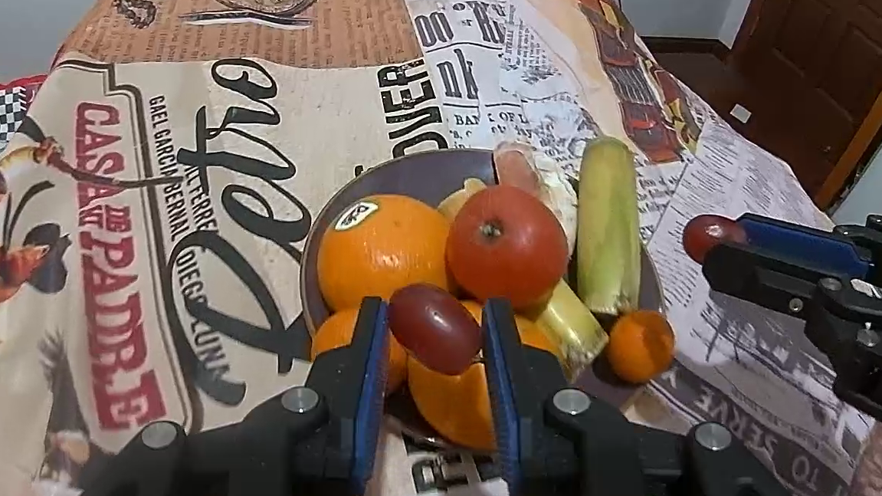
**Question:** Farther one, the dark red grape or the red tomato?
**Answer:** The red tomato is farther.

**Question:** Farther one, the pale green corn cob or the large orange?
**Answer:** The pale green corn cob is farther.

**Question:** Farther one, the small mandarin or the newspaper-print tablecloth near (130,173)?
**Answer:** The newspaper-print tablecloth is farther.

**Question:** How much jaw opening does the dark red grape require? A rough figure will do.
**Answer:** 19 millimetres or so.

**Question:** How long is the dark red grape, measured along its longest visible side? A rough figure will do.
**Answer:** Roughly 27 millimetres at its longest.

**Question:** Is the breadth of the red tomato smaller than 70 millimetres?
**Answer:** yep

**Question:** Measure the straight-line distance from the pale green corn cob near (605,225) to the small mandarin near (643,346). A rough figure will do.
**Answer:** ~70 millimetres

